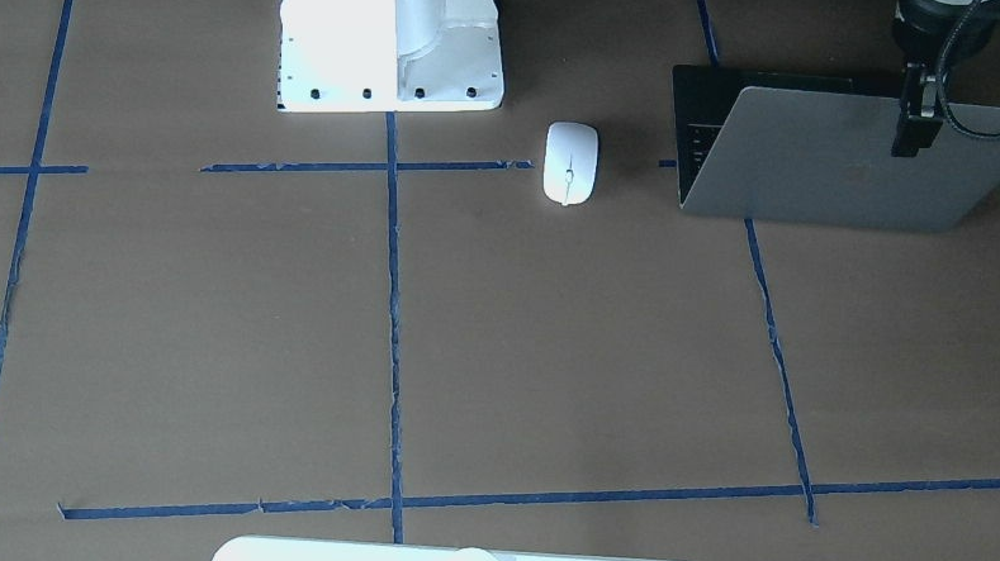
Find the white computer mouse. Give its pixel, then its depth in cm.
(569, 176), 97.2 cm
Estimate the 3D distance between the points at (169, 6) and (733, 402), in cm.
82.2
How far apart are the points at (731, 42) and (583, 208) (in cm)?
33.4
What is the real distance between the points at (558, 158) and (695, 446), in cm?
35.5
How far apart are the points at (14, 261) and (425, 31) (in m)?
0.528
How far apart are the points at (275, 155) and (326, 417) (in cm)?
33.7
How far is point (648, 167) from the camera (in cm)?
101.5
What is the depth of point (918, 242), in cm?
98.3
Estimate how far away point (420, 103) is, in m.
1.018
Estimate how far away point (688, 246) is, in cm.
97.1
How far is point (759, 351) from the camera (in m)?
0.921
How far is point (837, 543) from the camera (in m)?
0.839
